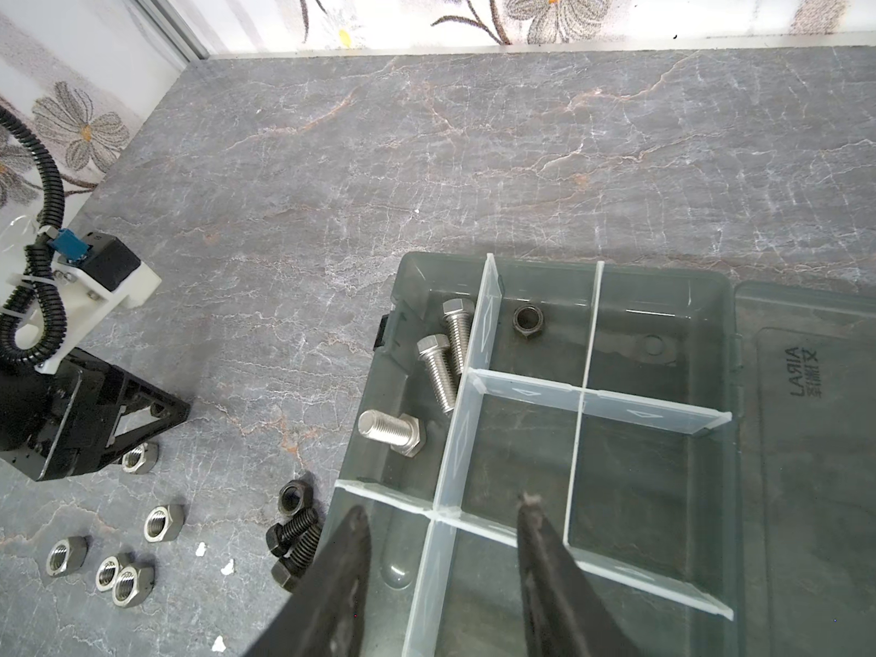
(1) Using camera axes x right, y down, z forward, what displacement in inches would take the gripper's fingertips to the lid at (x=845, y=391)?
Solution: (8.7, -0.5, 4.1)
